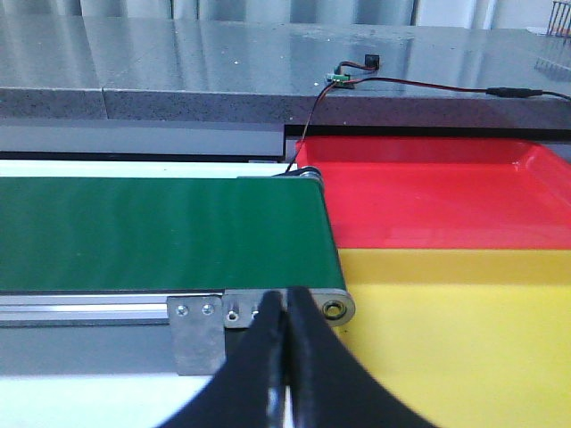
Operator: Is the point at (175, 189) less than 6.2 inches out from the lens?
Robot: No.
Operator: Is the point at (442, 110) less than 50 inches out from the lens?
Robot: Yes.
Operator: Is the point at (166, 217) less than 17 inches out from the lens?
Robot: Yes.
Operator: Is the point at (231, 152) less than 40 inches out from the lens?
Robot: Yes.
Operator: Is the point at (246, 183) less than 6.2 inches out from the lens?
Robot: No.
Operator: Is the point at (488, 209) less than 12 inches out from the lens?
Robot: No.
